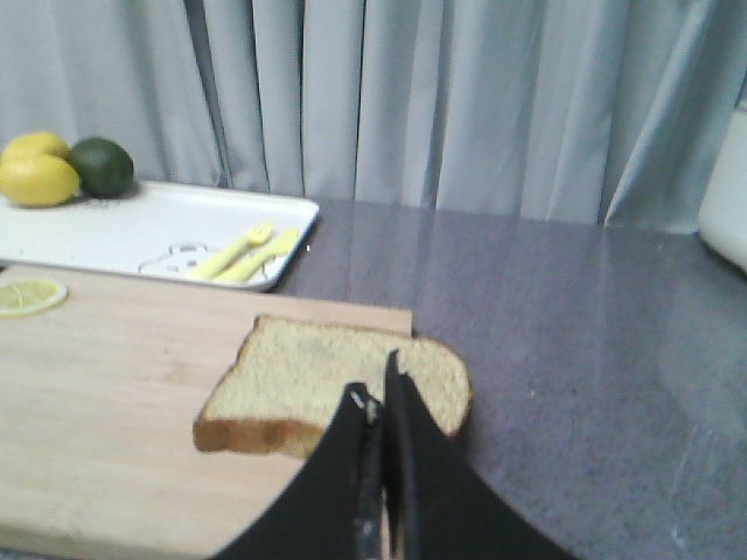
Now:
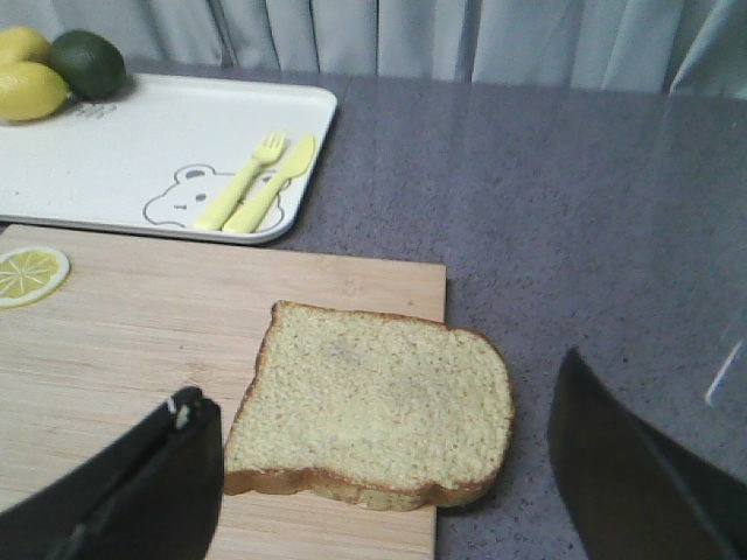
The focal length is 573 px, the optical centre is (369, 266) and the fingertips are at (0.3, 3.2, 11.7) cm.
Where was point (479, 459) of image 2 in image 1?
[440, 422]
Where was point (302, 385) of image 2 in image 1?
[281, 368]
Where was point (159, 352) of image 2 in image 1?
[145, 354]
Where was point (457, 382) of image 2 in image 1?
[421, 372]
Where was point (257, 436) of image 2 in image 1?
[236, 398]
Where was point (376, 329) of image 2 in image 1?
[349, 336]
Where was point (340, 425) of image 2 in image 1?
[314, 394]
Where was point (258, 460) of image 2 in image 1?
[236, 413]
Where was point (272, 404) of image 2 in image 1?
[252, 378]
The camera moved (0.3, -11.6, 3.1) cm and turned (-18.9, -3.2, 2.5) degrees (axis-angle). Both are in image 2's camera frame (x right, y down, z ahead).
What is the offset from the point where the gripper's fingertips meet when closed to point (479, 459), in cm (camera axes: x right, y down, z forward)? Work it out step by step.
Match in image 1: (440, 422)
Lens distortion: small
Corrected for the turn = (440, 422) rotated by (18.9, 3.2, -2.5) degrees = (473, 226)
Shift in y = 226 − 459 = -233 px
Pixels from centre = 226 − 266 = -40 px
Depth = (focal length × move down − pixels from centre × move ahead) / shift = (573 × (-11.6) − (-40) × 3.1) / (-233) = (-6646.8 − (-124)) / (-233) = -6522.8 / (-233) = 28.0 cm
Right of the camera ≈ 5.3 cm
Down from the camera ≈ 9.3 cm
From the fingertips = (right, down, depth) − fingertips = (5.3, 9.3, 28.0) − (0.3, 3.2, 11.7) = (5.0, 6.1, 16.3) cm
Between the fingers? no
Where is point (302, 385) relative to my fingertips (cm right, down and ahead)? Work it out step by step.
Match in image 1: (281, 368)
Lens distortion: small
Corrected for the turn = (281, 368) rotated by (18.9, 3.2, -2.5) degrees = (314, 180)
Shift in y = 180 − 385 = -205 px
Pixels from centre = 180 − 266 = -86 px
Depth = (focal length × move down − pixels from centre × move ahead) / shift = (573 × (-11.6) − (-86) × 3.1) / (-205) = (-6646.8 − (-266.6)) / (-205) = -6380.2 / (-205) = 31.1 cm
Right of the camera = (x − centre x) × depth / focal length = (302 − 369) × 31.1 / 573 = -3.6 cm
Down from the camera = (y − centre y) × depth / focal length = (385 − 266) × 31.1 / 573 = 6.5 cm
From the fingertips = (right, down, depth) − fingertips = (-3.6, 6.5, 31.1) − (0.3, 3.2, 11.7) = (-3.9, 3.3, 19.4) cm
Between the fingers? no
